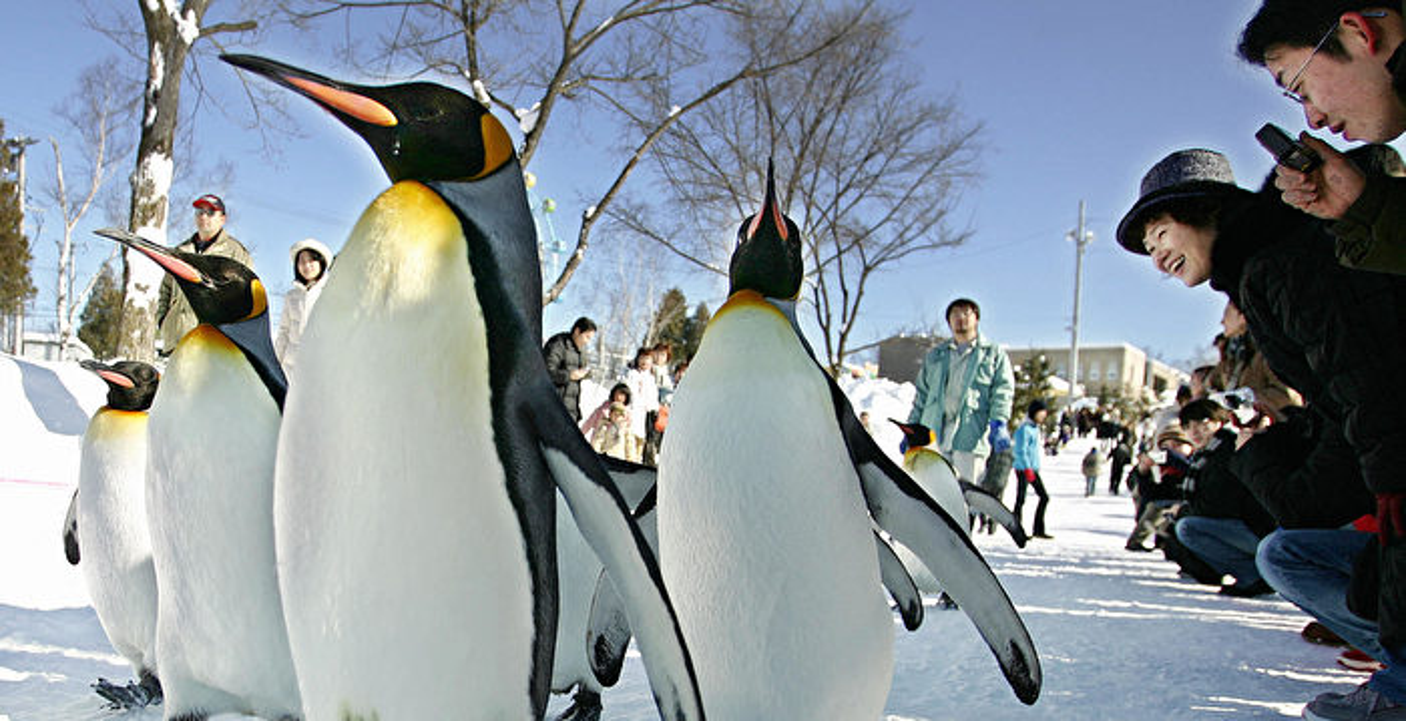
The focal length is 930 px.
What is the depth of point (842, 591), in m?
1.642
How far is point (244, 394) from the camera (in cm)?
174.2
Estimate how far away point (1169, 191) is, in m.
1.981
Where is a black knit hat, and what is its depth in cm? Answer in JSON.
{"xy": [1178, 187], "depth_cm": 197.2}
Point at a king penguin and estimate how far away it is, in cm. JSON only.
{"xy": [117, 527], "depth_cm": 219.7}
